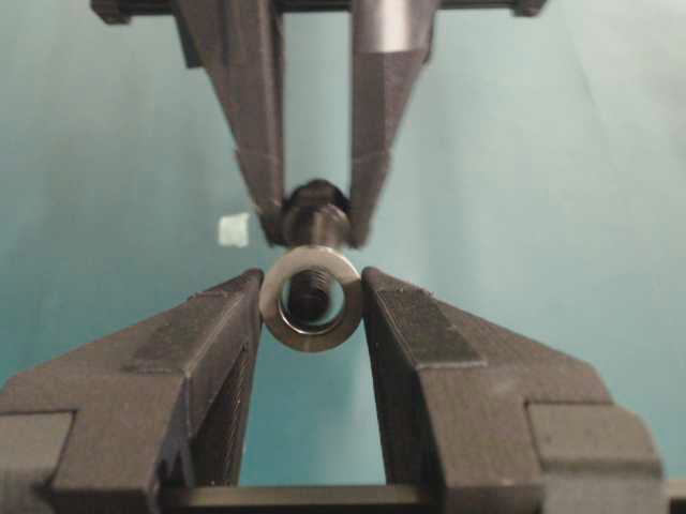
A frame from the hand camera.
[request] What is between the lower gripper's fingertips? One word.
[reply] Ring
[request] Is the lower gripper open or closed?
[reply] Closed on an object
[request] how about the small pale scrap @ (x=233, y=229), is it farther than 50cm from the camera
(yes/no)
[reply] No.
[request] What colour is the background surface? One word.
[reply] Teal
